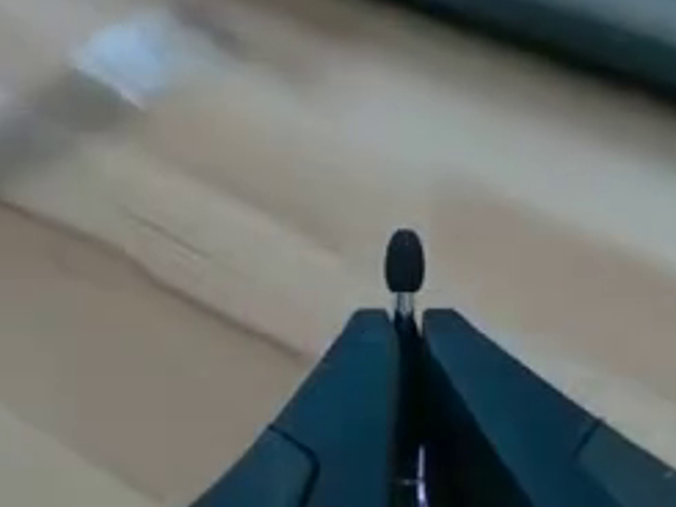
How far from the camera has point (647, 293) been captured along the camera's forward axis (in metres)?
0.257

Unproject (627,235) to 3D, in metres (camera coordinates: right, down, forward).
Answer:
(0.086, -0.006, 0.267)

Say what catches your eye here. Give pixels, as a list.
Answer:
- thin dark makeup brush (401, 279)

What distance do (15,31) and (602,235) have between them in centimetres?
22.3

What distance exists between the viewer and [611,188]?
0.275m

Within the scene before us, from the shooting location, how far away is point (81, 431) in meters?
0.251

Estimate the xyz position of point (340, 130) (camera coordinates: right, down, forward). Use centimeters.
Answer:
(0.1, -4.1, 29.5)

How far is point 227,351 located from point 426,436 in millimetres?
167

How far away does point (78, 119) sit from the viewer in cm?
30.7

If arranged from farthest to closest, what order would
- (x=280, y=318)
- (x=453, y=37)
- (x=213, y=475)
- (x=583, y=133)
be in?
(x=453, y=37) > (x=583, y=133) > (x=280, y=318) > (x=213, y=475)

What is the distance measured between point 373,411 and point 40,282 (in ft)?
0.718

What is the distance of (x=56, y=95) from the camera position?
0.313 metres

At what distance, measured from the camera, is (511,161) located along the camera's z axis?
28.4 cm

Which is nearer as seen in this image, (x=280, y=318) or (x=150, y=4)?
(x=280, y=318)

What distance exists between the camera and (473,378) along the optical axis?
0.086 metres

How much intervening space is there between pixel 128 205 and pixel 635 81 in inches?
6.69

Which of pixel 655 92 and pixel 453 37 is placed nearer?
pixel 655 92

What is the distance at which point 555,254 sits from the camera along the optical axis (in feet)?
0.872
